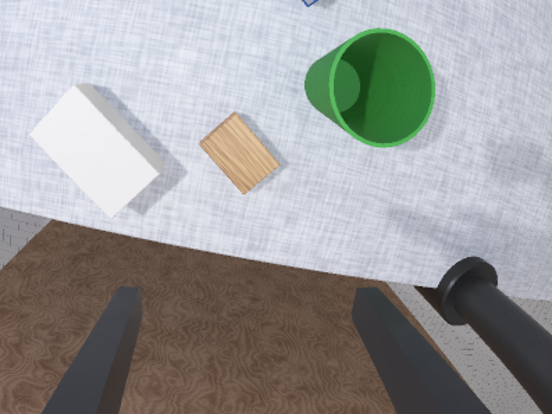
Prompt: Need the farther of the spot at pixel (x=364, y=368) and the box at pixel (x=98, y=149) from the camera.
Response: the spot at pixel (x=364, y=368)

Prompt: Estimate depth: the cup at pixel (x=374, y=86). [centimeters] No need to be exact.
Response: It's 33 centimeters away.

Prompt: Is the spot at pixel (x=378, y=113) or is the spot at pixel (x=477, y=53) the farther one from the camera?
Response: Probably the spot at pixel (x=477, y=53).

